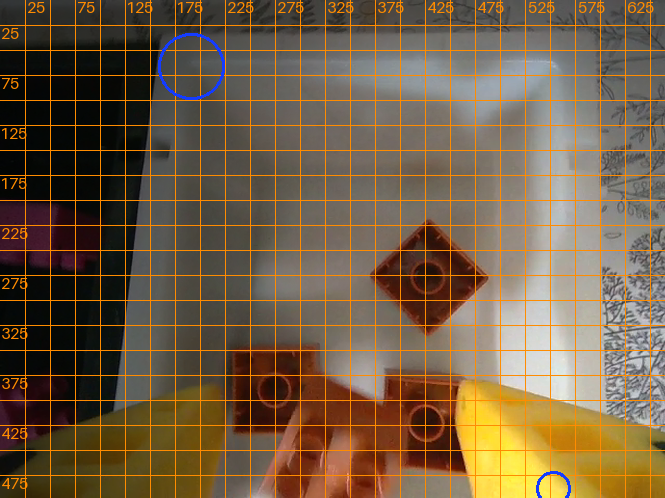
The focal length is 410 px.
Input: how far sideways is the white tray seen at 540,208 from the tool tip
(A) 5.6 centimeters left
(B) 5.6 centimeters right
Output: B
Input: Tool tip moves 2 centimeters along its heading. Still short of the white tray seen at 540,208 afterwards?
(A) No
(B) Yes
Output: B
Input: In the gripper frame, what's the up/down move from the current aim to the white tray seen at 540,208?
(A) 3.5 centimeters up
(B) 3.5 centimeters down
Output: A
